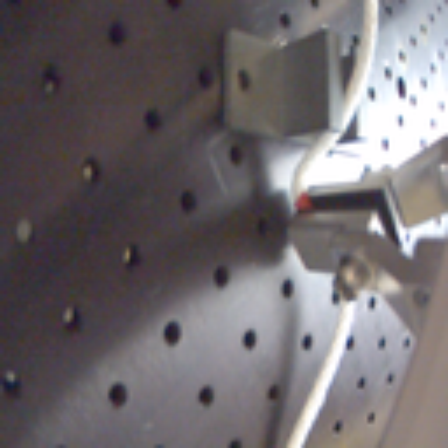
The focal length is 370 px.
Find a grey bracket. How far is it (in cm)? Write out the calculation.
Pixel: (295, 89)
Edges: (225, 85), (341, 85)
Span in the image = 341 - 225 = 116 px
Actual span ~ 4.2 cm
Depth = focal length * actual span / span in the image = 370 * 4.2 / 116 = 13.4 cm
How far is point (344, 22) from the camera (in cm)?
17.5
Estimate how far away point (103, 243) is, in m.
0.108
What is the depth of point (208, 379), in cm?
13.1
